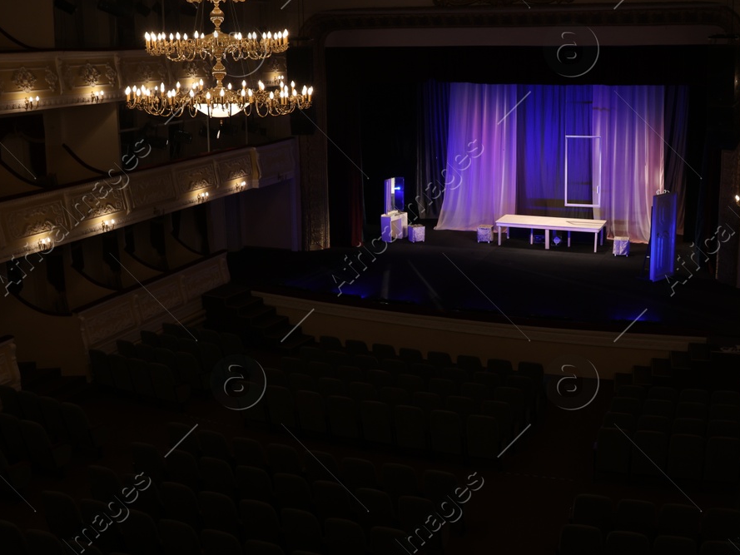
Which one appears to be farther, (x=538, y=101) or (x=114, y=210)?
(x=538, y=101)

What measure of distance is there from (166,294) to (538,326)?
6.59 metres

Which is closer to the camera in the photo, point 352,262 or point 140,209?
point 140,209

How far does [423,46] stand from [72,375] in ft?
31.8

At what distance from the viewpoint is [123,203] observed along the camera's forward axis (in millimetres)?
13907

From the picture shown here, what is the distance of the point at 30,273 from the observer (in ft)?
46.8

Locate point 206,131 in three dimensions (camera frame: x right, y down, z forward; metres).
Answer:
(-3.43, -3.07, 17.60)

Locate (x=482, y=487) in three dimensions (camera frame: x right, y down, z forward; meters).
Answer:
(1.34, 2.48, 10.14)

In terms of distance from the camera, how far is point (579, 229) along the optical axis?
63.8ft

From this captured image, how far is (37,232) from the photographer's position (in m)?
12.5

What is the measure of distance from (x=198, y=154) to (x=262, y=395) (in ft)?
21.2

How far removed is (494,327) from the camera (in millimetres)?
13986

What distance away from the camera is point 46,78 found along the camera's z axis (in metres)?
12.8

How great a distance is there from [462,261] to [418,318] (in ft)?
14.9

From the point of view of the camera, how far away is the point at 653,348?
13.3 m

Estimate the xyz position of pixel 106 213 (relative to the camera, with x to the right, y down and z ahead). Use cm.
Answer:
(-423, -105, 1364)

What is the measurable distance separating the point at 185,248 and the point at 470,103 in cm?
840

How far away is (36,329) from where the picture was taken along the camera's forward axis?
1359 centimetres

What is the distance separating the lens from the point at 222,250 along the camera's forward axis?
56.9ft

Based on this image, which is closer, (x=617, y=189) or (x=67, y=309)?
(x=67, y=309)

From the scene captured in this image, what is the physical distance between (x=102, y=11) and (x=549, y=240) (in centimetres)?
1096
